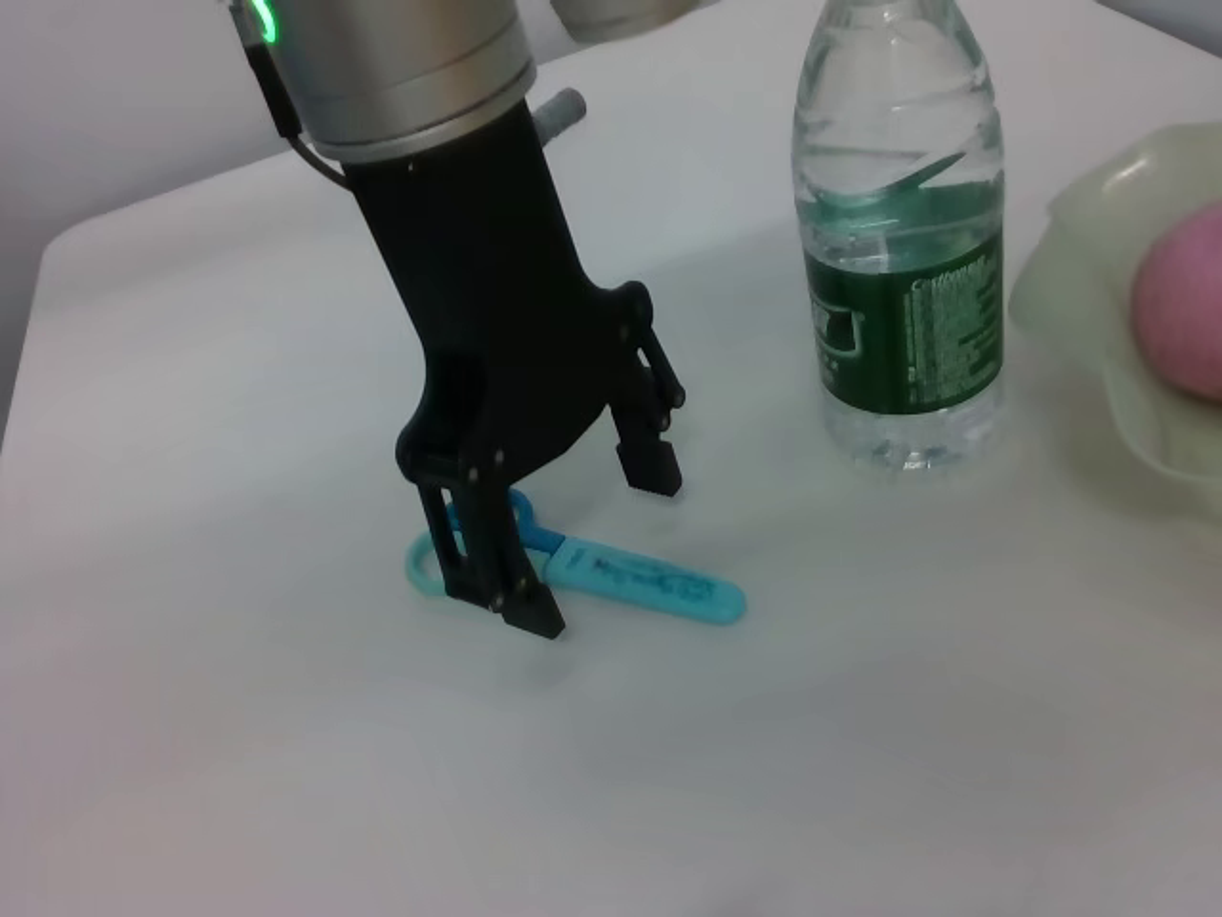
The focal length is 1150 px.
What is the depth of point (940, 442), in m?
0.373
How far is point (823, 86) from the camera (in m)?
0.318
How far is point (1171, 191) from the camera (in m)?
0.402
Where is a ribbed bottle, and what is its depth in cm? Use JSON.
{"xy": [902, 237], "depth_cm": 32.7}
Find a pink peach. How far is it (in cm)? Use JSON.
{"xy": [1184, 308], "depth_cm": 35.4}
